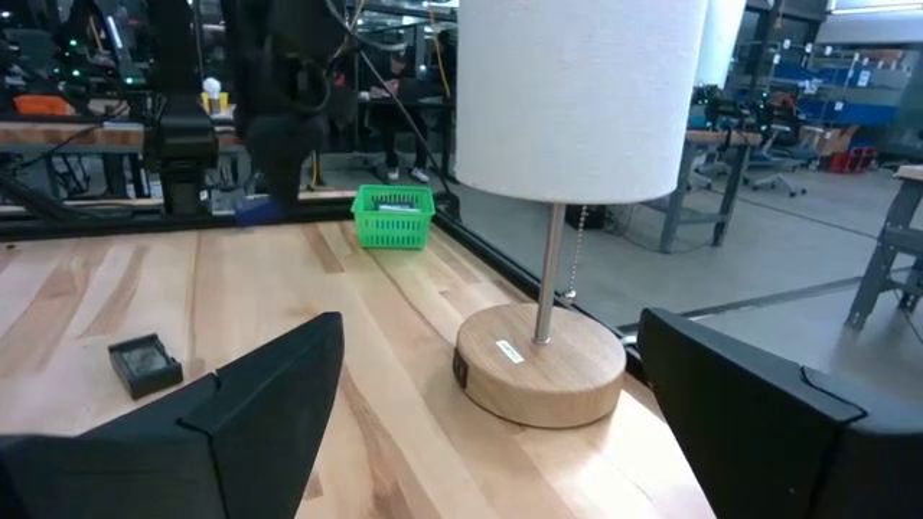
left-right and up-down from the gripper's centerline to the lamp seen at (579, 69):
right: 55 millimetres and up: 63 millimetres
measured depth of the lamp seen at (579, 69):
251 millimetres
